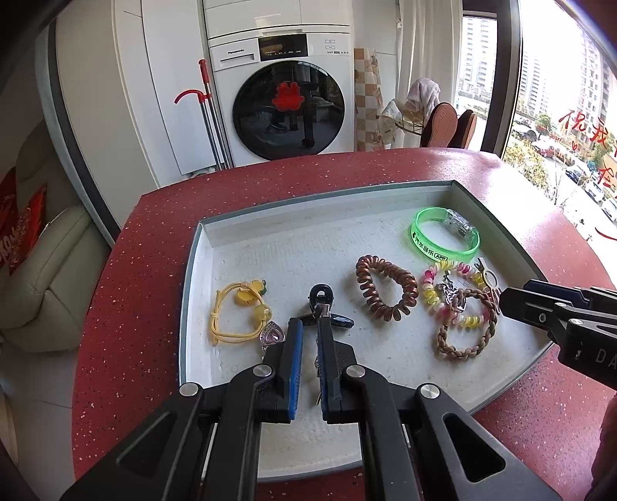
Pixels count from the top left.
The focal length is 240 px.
(1) How far does the camera sit from the spot at pixel x=318, y=465?
Solution: 4.1 inches
(2) How far back from the lens is the spot at pixel x=219, y=281?
Solution: 7.9 inches
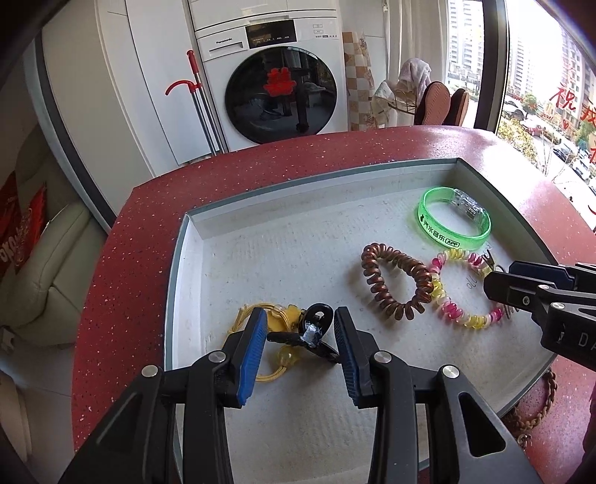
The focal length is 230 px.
(3) How far does the camera sit from the spot at pixel x=472, y=212?
Solution: 6.9 inches
(4) How far back from the lens is the spot at pixel x=354, y=165?
Solution: 10.2 inches
